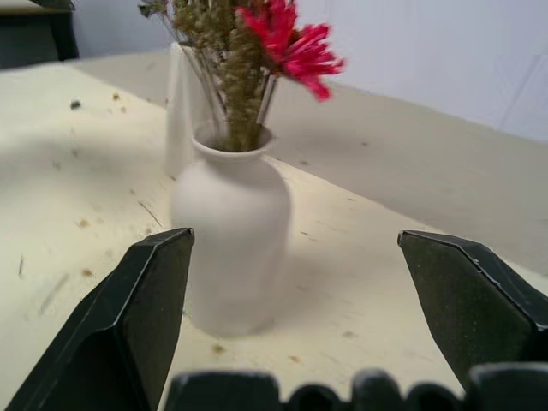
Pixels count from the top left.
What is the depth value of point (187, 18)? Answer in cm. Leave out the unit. 15.4
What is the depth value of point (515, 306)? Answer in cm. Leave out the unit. 6.0
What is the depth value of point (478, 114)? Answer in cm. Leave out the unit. 62.2
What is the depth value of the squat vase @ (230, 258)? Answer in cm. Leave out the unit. 19.1
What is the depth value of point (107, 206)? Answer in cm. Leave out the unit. 34.6
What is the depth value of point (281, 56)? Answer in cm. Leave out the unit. 14.3
